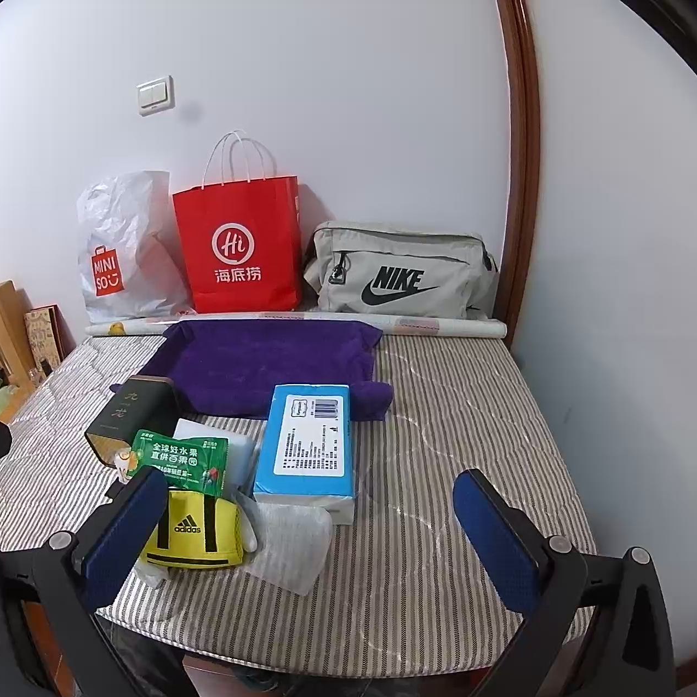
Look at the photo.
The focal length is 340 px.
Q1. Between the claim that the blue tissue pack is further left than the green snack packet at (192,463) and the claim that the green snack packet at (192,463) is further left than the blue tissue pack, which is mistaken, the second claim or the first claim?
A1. the first claim

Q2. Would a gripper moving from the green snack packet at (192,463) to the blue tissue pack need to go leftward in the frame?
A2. no

